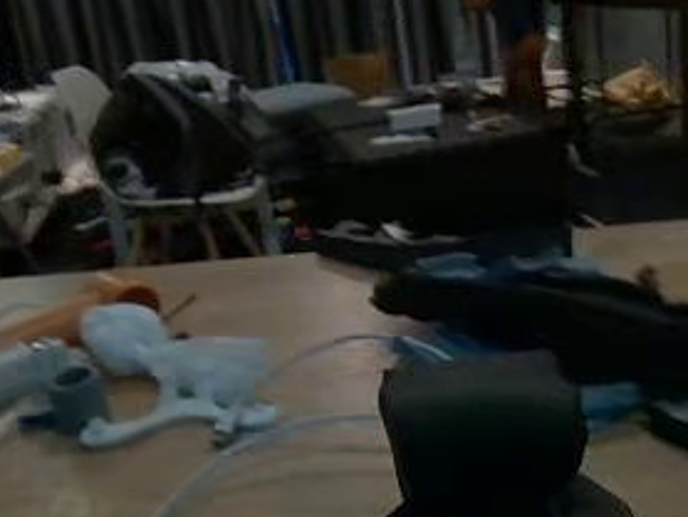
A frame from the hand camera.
Estimate the real-world distance between the spot at pixel (x=538, y=444) and the spot at pixel (x=253, y=265). Straight line: 27.4 inches.
How much distance separates the camera from the spot at pixel (x=154, y=505)? Roughly 17.1 inches.
In this picture, how far from the camera is the spot at pixel (x=456, y=421)? I'd estimate 3.6 inches.
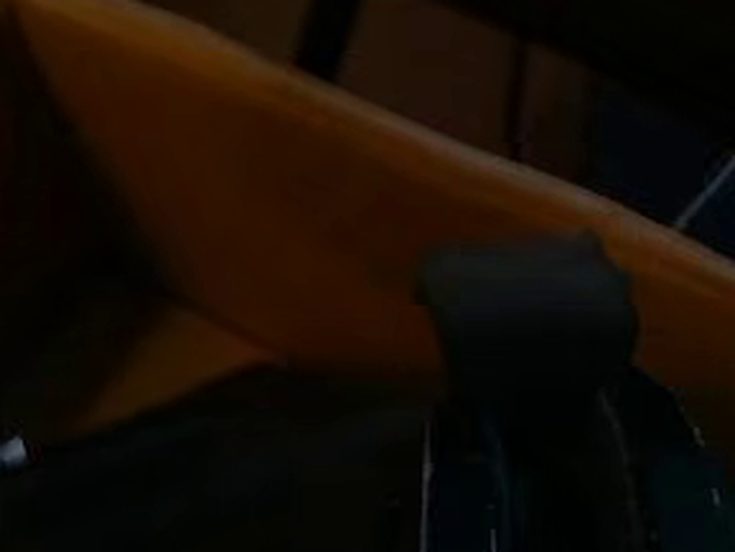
Estimate the real-world distance between the spot at pixel (x=527, y=301) and the spot at pixel (x=456, y=375). Straight line: 0.4 inches.
How much distance separates the camera from the spot at pixel (x=604, y=398)? Roughly 3.8 inches.
In this picture, how far from the camera is the spot at pixel (x=453, y=298)? I'd estimate 3.9 inches.
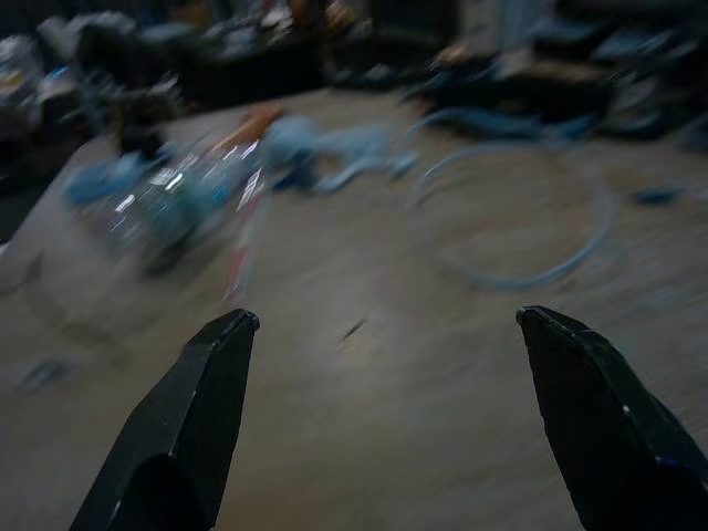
Estimate the real-world distance between the spot at pixel (x=200, y=500) and the spot at pixel (x=476, y=332). Straight line: 8.8 inches.
How much distance separates the camera from the spot at pixel (x=476, y=332)? Roughly 10.7 inches.
In this picture, how far from the camera is the spot at pixel (x=297, y=304)? I'd estimate 12.6 inches.
